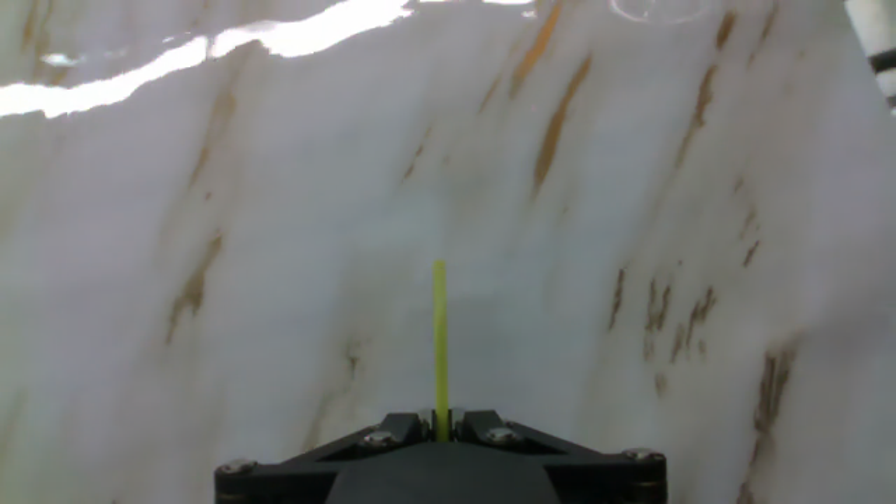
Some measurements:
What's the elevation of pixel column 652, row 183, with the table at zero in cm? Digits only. 0.0
